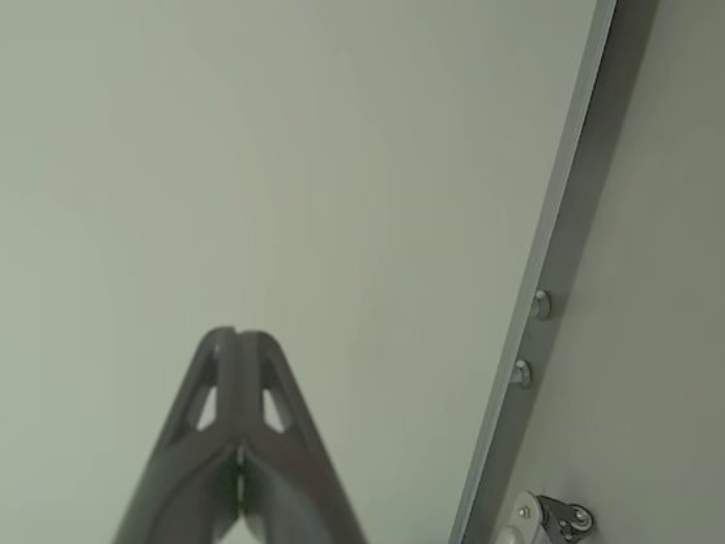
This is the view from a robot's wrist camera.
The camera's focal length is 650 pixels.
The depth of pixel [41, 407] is 27.2 in.
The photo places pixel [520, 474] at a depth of 37.7 in.
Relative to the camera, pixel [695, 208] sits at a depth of 26.5 in.
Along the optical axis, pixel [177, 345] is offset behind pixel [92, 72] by 5.7 in.
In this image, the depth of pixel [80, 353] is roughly 26.7 in.
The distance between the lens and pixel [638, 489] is 29.1 in.
